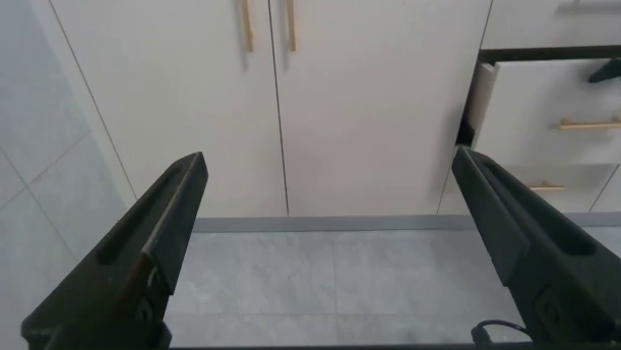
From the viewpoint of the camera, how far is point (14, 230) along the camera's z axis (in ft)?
1.828

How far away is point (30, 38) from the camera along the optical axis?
604 millimetres

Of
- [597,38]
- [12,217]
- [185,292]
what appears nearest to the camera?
[12,217]

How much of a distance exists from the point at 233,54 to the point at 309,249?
595mm

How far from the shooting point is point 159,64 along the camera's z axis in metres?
0.684

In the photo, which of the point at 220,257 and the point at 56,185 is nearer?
the point at 56,185

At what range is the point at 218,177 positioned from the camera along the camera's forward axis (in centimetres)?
86.7

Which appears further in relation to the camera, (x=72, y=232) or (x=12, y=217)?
(x=72, y=232)

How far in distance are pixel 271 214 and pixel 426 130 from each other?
475 mm

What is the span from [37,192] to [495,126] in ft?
3.246

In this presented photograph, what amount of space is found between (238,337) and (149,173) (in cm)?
46.6

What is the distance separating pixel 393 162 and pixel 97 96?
71.3 centimetres

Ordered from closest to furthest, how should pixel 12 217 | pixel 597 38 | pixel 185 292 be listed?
pixel 12 217
pixel 597 38
pixel 185 292

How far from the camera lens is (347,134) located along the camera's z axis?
2.613ft

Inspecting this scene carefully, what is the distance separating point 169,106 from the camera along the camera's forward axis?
0.740 m

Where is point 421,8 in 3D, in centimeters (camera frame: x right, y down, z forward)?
(21.2, -31.9, 62.9)

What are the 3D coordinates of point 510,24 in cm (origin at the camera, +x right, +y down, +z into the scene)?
(39.9, -29.9, 65.1)

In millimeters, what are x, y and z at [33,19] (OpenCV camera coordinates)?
(-523, -293, 607)

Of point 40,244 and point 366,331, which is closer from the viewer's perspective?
point 40,244

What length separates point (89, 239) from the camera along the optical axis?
748 mm

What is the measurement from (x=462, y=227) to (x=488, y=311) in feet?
0.945

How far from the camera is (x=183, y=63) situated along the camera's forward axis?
2.244 feet

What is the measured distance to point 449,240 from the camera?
1016mm
